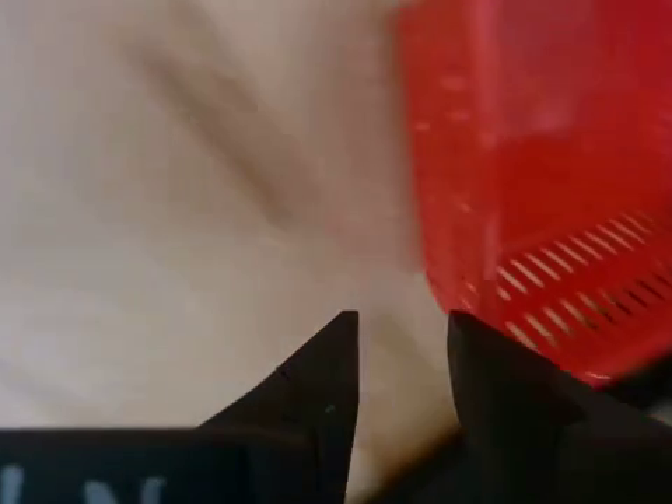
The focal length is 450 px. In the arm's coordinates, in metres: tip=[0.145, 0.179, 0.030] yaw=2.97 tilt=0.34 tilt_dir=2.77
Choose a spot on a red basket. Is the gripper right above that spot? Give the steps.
Red basket: at (594, 184)
Going straight down, the gripper lands at: (351, 253)
Gap right in the image ≈ 0.088 m
Gap up in the image ≈ 0.019 m
Image right, in the arm's axes = (cos(yaw), sin(yaw)) = (cos(2.97), sin(2.97)) = (-0.985, 0.171)
Image up, in the arm's axes = (-sin(yaw), cos(yaw)) = (-0.171, -0.985)
Move = gap right × image right + gap up × image up = 0.088 × (-0.985, 0.171) + 0.019 × (-0.171, -0.985) = (-0.090, -0.004) m
Goal = tip + move = (0.145, 0.179) + (-0.090, -0.004) = (0.055, 0.175) m
Distance to move = √((-0.090)² + (-0.004)²) = 0.090 m
Lined up (within 0.02 m)? 0.090 ≥ 0.02, so no
